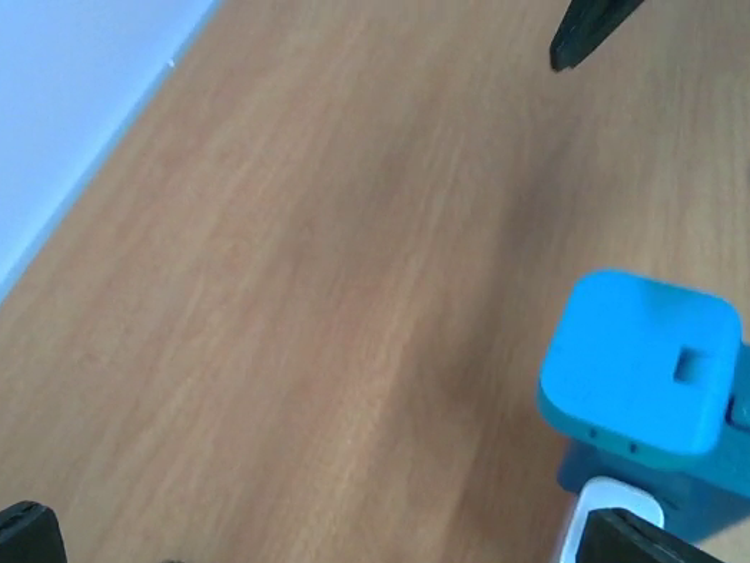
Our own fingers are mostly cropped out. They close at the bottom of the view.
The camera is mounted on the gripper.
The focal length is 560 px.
**Please estimate the fingertips' distance from the blue cube socket. Reply in plain English.**
5.5 inches away.

